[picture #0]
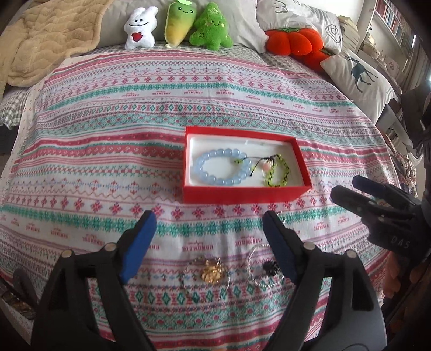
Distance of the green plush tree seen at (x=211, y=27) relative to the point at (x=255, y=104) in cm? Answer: Looks like 35.9cm.
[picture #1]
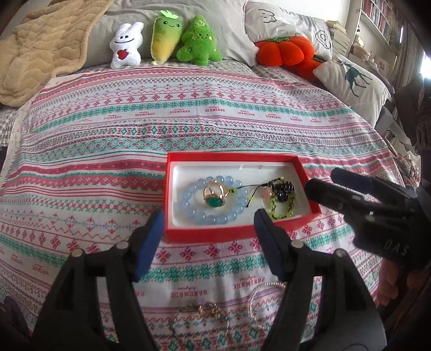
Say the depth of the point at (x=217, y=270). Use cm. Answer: Roughly 16.0cm from the viewpoint.
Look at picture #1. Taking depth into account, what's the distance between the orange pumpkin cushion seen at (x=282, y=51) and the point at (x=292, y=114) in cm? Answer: They're about 45.0cm apart.
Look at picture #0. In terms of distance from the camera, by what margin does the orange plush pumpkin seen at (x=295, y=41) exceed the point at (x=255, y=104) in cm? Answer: My estimate is 15.5cm.
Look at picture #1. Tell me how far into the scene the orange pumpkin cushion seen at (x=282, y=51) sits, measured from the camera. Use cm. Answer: 54.6cm or so.
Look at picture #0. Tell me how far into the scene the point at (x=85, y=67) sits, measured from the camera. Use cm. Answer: The camera is 30.3cm from the point at (x=85, y=67).
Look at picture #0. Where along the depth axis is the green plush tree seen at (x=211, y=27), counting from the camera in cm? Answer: Roughly 41.3cm from the viewpoint.
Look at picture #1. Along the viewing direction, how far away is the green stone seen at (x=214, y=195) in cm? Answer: Roughly 16.5cm.
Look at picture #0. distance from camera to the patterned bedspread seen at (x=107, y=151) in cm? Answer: The depth is 22.4cm.
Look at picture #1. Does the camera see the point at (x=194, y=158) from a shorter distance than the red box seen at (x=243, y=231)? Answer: nope
